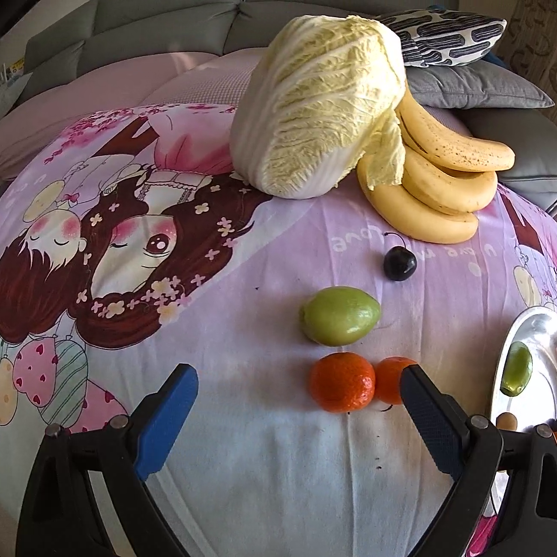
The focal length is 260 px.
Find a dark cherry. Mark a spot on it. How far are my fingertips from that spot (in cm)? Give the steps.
Where the fingertips would meet: pixel (296, 363), depth ≈ 13.1 cm
Dark cherry: pixel (400, 265), depth ≈ 20.0 cm
Forward = object depth - fingertip depth = 20.0 - 13.1 = 6.9 cm
Right of the fingertips ≈ 8.4 cm
Down from the fingertips ≈ -5.9 cm
Distance = √(forward² + right² + down²) = √(6.9² + 8.4² + (-5.9)²) = 12.4 cm
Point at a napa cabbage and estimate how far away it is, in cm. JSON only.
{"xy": [320, 107], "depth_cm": 13.1}
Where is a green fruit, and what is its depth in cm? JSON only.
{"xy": [340, 315], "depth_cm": 15.7}
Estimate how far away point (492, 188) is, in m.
0.217
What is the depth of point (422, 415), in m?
0.087
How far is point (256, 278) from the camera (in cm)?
19.2
